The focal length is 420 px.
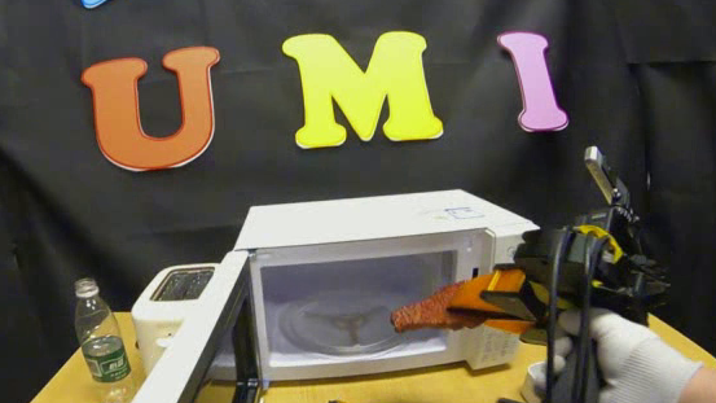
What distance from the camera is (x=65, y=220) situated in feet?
2.351

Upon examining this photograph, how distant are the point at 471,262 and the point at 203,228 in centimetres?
56.0

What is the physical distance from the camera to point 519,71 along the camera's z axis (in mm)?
952

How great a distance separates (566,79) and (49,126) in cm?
125.8

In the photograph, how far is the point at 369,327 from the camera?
622 mm

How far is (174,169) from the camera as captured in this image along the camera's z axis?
79.7 centimetres

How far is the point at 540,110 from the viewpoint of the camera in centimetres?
97.1

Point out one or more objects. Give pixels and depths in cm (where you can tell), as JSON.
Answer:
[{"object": "white toaster", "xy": [171, 294], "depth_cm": 51.4}, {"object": "white microwave oven", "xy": [372, 281], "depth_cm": 72.3}, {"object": "plastic bottle", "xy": [104, 346], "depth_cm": 41.4}, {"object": "glass turntable", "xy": [339, 327]}]

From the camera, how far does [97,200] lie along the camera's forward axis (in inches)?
29.07

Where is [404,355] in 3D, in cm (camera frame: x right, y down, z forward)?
(7.7, 24.2, 55.2)

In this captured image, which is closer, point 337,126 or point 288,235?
point 288,235

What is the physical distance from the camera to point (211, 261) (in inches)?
32.83

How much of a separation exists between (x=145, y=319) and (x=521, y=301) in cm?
43.1

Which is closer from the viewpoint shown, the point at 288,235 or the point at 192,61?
the point at 288,235

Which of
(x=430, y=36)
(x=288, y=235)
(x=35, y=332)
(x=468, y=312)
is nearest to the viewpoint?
(x=468, y=312)

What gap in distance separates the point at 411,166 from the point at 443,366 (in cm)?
51.2

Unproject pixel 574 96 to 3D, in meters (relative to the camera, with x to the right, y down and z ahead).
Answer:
(0.605, -0.315, 0.982)

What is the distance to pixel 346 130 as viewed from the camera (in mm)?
904
